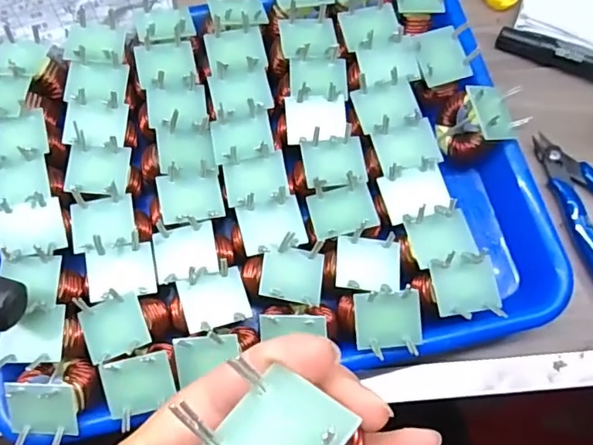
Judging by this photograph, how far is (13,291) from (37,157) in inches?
3.42

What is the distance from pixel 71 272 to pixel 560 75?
35.1 centimetres

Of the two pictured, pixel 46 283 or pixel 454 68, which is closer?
pixel 46 283

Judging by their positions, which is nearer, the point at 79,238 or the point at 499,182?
the point at 79,238

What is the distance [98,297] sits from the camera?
10.79 inches

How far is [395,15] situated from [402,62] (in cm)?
3.5

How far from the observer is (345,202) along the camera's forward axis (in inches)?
12.12

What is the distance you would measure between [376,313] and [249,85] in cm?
15.3

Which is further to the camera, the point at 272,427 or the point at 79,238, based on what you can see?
the point at 79,238

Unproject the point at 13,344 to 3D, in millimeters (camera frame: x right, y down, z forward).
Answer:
(-150, 64, 265)

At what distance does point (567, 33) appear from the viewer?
1.271 ft

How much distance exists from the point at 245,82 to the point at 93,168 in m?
0.10

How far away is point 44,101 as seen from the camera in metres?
0.31

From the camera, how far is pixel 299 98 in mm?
318

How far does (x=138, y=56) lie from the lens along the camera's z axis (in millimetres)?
318

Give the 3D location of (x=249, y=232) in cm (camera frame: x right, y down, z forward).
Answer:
(-2.7, 0.6, 29.4)

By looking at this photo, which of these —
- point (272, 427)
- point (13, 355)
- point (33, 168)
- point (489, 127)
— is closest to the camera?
point (272, 427)

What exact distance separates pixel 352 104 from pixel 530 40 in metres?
0.15

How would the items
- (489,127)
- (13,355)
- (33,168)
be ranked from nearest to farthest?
(13,355), (33,168), (489,127)

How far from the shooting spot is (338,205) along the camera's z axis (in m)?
0.31

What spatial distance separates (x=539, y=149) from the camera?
367 mm

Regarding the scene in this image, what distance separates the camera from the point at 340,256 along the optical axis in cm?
29.5

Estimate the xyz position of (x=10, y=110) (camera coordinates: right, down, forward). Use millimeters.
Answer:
(-169, -66, 297)
